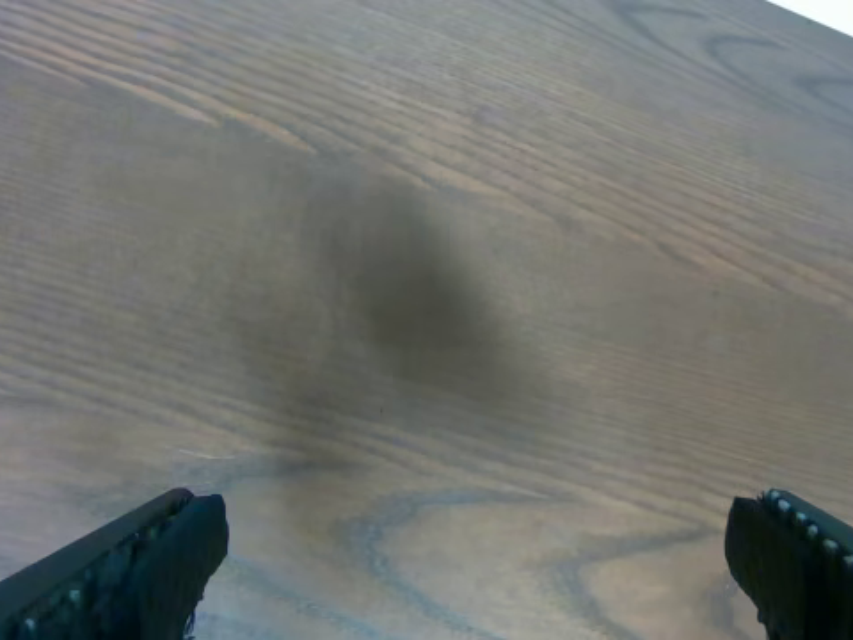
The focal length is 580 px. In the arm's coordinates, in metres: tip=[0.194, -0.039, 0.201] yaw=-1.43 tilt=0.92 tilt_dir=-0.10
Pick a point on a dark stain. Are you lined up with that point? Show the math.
Dark stain: at (416, 283)
Spot straight below the gripper: (348, 561)
Offset right in the image ~ 0.025 m
Offset up in the image ~ 0.156 m
Image right, in the arm's axes = (cos(yaw), sin(yaw)) = (cos(-1.43), sin(-1.43)) = (0.140, -0.990)
Image up, in the arm's axes = (-sin(yaw), cos(yaw)) = (0.990, 0.140)
Move = offset right * image right + offset up * image up = 0.025 * (0.140, -0.990) + 0.156 * (0.990, 0.140) = (0.158, -0.003) m
Goal = tip + move = (0.194, -0.039) + (0.158, -0.003) = (0.352, -0.042) m
Distance to move = sqrt(0.158**2 + (-0.003)**2) = 0.158 m
Lined up (within 0.02 m)? 0.158 >= 0.02, so no
